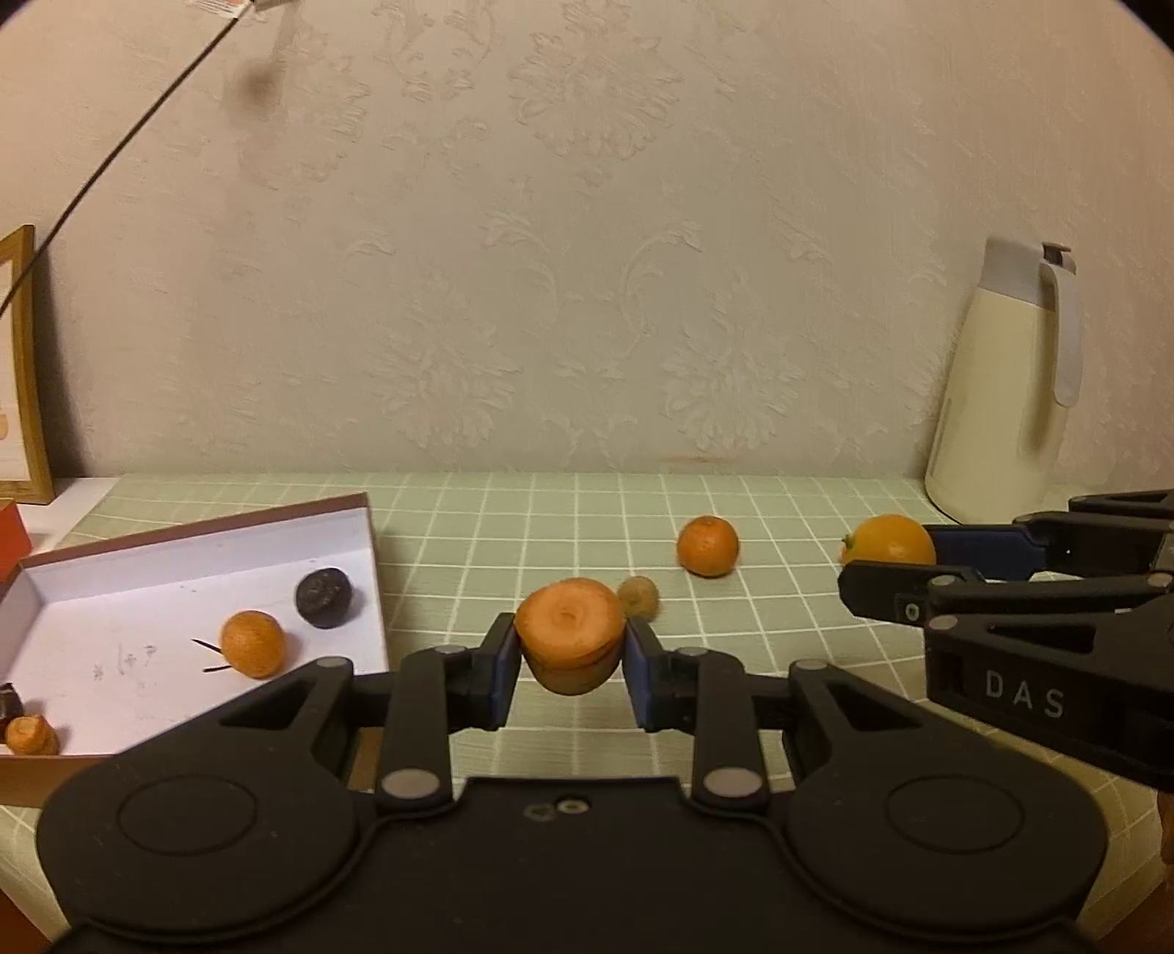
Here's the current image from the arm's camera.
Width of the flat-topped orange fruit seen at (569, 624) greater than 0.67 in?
Yes.
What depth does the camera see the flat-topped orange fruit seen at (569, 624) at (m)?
0.143 m.
